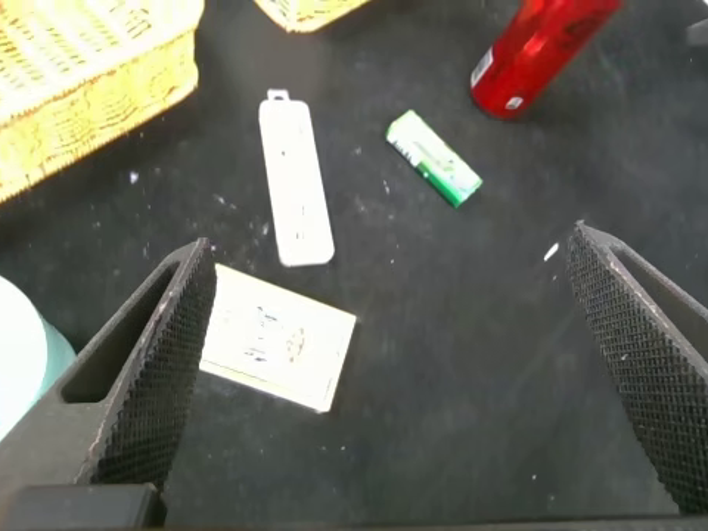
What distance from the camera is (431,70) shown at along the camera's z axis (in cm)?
42.4

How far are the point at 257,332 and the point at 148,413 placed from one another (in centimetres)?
20.2

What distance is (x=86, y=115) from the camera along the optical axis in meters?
0.28

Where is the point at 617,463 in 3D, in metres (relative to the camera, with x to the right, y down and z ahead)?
(0.190, 0.144, 0.343)

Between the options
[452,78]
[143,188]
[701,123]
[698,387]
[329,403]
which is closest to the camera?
[698,387]

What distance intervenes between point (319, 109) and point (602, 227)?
10.47 inches

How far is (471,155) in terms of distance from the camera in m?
0.40

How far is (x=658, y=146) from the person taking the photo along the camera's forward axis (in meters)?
0.48

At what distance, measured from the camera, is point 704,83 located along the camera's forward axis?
54.2 cm

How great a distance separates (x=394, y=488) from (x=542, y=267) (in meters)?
0.21

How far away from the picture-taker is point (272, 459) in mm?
274

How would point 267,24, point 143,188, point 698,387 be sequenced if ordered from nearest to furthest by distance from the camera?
1. point 698,387
2. point 143,188
3. point 267,24

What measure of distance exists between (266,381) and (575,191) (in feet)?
1.05

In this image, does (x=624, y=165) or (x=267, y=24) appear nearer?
(x=267, y=24)

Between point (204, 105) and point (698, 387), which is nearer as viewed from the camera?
point (698, 387)

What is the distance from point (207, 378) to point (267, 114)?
0.618 ft

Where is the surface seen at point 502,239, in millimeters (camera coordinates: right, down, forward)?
(118, -21, 382)

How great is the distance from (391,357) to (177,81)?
0.771ft

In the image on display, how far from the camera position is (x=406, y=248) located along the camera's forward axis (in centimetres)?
35.2

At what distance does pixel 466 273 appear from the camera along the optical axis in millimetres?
361

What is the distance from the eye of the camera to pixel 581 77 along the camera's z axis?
1.585 ft

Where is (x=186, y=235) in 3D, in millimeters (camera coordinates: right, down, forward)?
(-107, -19, 305)

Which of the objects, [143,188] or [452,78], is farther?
[452,78]
